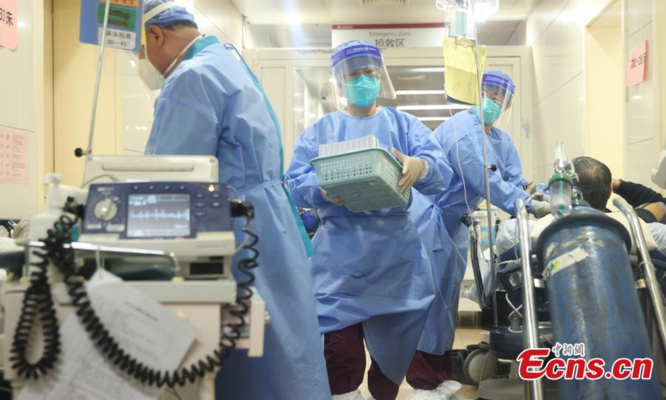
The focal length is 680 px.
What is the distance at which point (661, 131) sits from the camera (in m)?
3.55

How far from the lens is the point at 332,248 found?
2691 millimetres

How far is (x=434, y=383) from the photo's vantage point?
2.86 meters

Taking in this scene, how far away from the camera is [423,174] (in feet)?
8.54

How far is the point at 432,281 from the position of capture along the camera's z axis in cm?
277

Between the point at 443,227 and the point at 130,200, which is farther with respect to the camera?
the point at 443,227

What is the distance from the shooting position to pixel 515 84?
6090 mm

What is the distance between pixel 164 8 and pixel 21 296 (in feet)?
3.34

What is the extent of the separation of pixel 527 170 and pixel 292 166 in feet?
12.0

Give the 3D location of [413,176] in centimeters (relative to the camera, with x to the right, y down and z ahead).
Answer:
(30, -9, 254)

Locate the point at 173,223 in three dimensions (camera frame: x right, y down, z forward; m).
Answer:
(-0.29, 0.04, 1.24)

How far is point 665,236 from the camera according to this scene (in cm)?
242

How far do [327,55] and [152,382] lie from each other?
517 centimetres

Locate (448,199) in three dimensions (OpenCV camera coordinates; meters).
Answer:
(0.56, 0.00, 3.31)

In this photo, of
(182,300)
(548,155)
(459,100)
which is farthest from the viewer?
(548,155)

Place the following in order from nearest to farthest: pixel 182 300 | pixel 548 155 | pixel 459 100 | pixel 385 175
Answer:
pixel 182 300, pixel 385 175, pixel 459 100, pixel 548 155

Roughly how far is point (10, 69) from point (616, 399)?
2.44 meters

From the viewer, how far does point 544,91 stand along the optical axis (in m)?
5.87

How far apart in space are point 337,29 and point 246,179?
5036 mm

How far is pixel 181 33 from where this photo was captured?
192cm

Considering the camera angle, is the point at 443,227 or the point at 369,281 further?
the point at 443,227

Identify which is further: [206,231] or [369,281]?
[369,281]

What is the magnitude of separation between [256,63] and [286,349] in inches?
182
